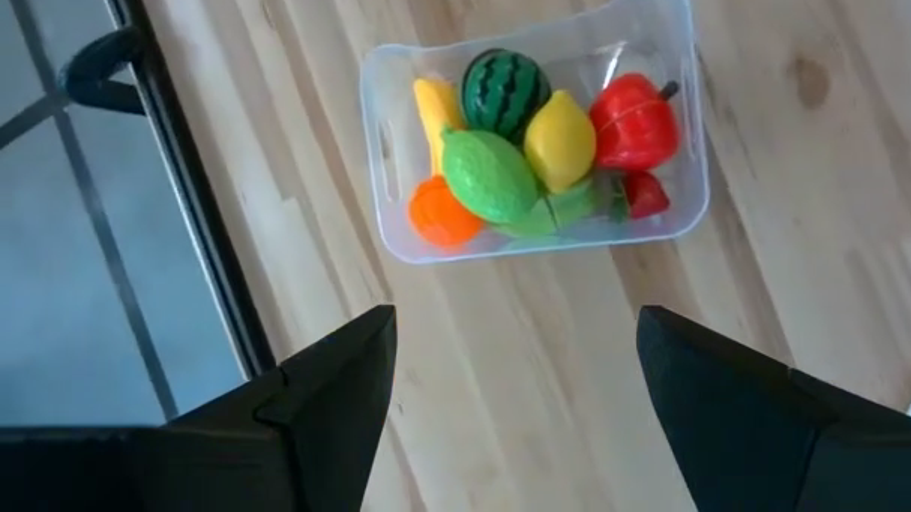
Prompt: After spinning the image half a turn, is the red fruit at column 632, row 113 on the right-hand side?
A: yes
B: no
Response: B

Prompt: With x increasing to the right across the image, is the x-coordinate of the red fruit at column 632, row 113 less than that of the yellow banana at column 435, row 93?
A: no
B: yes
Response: A

